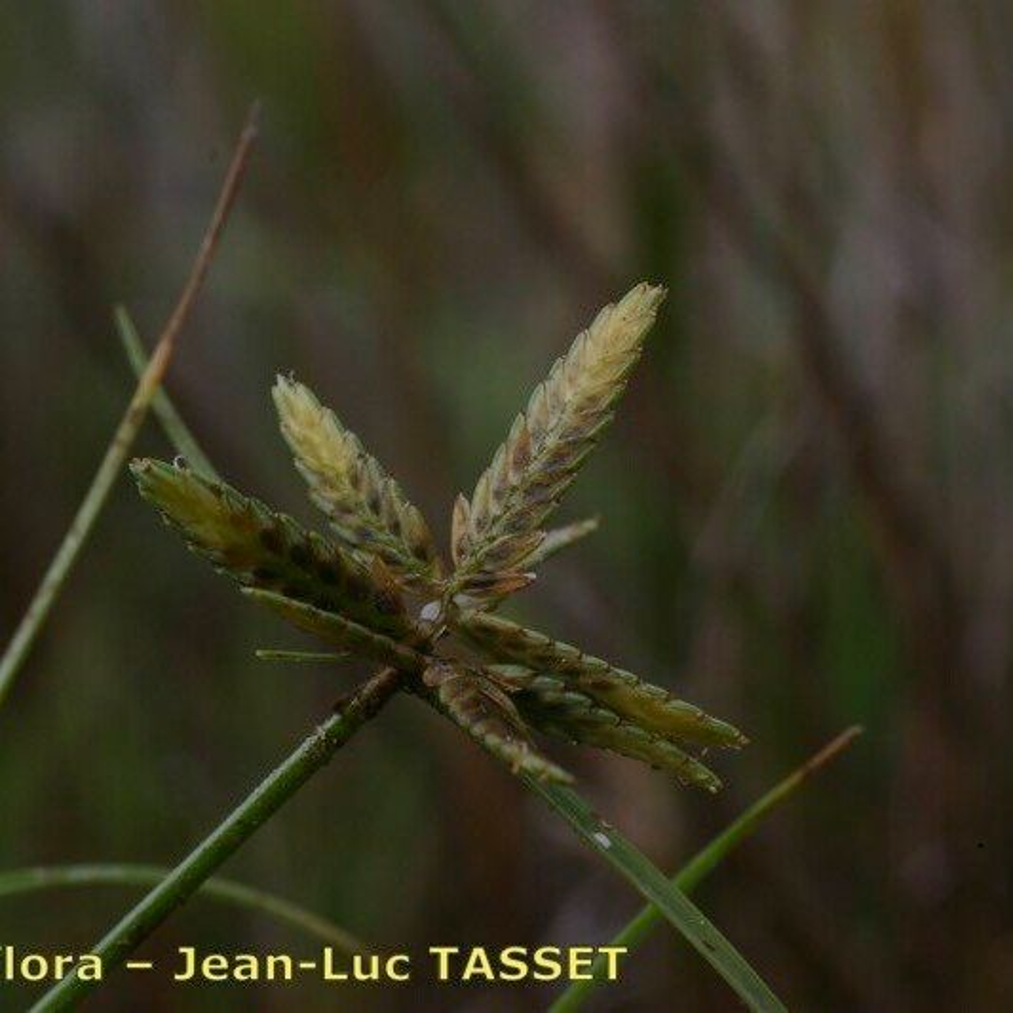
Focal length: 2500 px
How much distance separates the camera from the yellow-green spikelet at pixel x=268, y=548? roughly 75 millimetres
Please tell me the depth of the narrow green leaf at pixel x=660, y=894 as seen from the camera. roughly 83 millimetres
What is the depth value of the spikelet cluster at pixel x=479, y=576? roughly 79 millimetres
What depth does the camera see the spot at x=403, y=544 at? roughly 80 millimetres
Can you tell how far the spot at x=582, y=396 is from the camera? roughly 79 millimetres
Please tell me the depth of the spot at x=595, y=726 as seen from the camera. roughly 76 millimetres
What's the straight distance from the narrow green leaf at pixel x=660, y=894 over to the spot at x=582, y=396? roughly 17 millimetres
